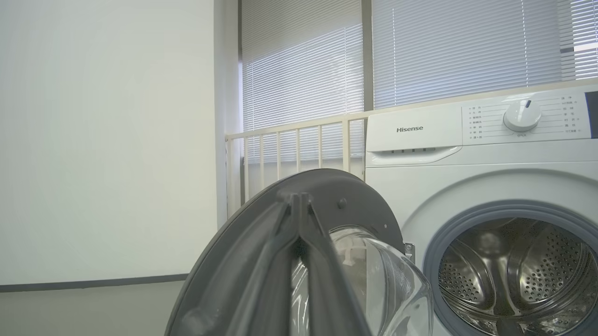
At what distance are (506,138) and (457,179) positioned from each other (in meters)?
0.11

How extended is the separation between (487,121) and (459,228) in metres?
0.23

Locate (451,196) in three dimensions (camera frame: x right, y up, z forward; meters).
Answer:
(0.323, -0.036, 0.480)

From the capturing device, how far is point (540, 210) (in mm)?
396

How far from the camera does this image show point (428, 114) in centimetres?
50.2

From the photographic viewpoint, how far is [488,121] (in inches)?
17.33

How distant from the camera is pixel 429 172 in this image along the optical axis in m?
0.50

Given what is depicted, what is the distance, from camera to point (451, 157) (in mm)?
479

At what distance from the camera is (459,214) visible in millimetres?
473

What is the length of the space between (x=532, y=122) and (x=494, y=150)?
0.245 ft

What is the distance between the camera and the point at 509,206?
0.42 meters

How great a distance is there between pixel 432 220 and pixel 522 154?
0.20m

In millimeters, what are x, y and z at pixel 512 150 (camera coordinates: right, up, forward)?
(401, 55, 413)

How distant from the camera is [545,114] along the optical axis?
0.38 m

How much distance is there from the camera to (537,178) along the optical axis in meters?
0.39

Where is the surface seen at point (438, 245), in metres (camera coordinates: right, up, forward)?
(0.306, -0.146, 0.493)
